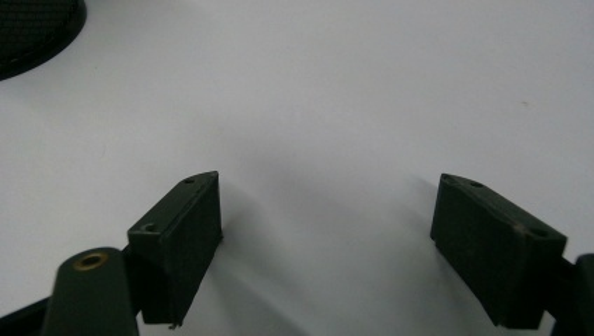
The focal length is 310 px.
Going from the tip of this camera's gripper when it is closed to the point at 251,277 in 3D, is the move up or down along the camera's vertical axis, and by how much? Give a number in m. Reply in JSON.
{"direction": "down", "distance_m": 0.029}

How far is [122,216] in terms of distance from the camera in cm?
10.7

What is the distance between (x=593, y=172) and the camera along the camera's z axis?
0.12 meters

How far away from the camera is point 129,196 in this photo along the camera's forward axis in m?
0.11

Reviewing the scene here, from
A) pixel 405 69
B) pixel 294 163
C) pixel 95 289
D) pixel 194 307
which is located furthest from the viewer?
pixel 405 69

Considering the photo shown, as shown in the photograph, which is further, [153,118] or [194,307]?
[153,118]

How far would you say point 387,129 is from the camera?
0.413 ft

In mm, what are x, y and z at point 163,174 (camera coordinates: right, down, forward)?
(-50, 3, 115)

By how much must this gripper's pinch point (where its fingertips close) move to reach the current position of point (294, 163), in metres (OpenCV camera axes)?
(-0.009, -0.008, 0.005)

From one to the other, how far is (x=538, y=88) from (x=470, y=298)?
0.343 ft

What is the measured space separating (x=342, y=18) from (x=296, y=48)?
0.111 ft

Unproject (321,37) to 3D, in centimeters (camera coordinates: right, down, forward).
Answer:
(1.3, -6.6, 15.4)

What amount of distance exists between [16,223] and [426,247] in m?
0.14

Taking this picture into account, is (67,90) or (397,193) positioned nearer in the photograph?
(397,193)

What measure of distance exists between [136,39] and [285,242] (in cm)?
12.7

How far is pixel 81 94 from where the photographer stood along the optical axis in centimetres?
13.4

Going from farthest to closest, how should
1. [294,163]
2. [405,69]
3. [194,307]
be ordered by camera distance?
1. [405,69]
2. [294,163]
3. [194,307]

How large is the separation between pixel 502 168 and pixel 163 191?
12.9 cm

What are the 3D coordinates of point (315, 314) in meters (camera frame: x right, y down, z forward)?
(0.006, 0.044, 0.092)

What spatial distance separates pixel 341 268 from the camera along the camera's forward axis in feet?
0.32

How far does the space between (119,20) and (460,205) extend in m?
0.18

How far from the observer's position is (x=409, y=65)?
0.14m

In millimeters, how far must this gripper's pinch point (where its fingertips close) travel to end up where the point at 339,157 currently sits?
15

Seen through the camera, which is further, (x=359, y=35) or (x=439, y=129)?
(x=359, y=35)

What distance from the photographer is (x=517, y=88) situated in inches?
5.41

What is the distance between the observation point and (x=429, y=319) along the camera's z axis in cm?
9.1

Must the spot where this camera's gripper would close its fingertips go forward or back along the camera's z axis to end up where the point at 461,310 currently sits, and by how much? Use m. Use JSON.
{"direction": "back", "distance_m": 0.020}
